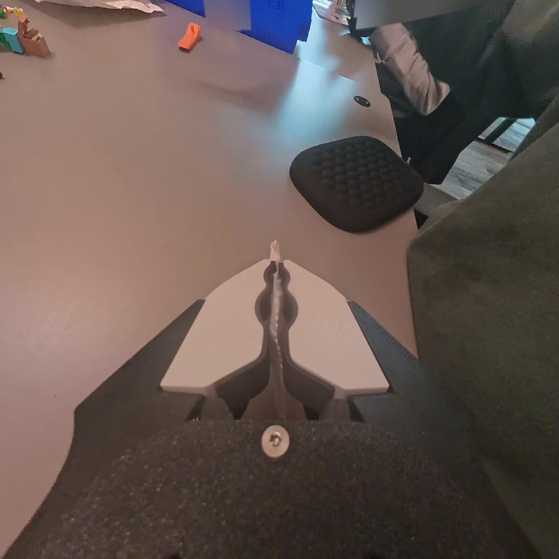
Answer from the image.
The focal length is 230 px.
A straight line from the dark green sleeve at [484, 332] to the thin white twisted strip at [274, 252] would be seventeen centimetres long.
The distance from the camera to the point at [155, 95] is twenty-eight centimetres.
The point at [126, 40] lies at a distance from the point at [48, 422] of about forty-five centimetres.
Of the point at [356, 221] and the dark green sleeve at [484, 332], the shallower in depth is the dark green sleeve at [484, 332].
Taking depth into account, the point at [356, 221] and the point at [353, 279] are seven centimetres apart.
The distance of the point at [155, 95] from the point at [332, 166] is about twenty-three centimetres.
